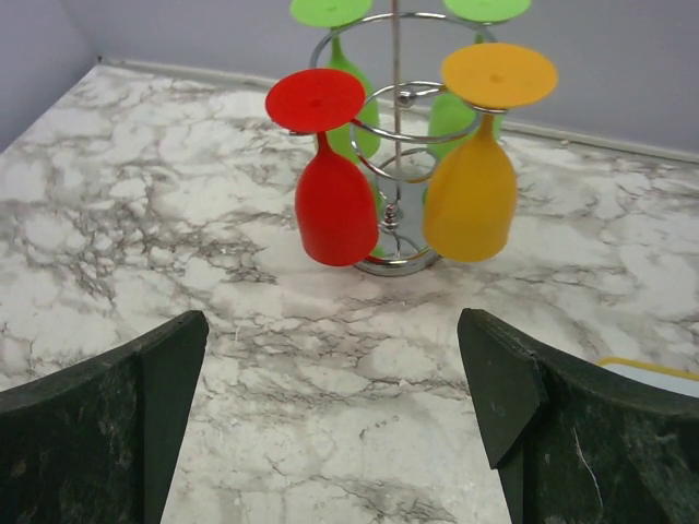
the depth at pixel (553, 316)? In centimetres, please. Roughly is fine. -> Maybe 47 centimetres.
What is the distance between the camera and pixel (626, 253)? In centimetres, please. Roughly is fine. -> Its depth is about 50 centimetres.
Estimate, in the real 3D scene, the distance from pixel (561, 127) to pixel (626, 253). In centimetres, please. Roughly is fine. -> 22 centimetres or so.
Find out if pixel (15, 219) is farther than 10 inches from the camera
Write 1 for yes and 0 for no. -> 1
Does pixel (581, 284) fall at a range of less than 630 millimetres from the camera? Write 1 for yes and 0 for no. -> 1
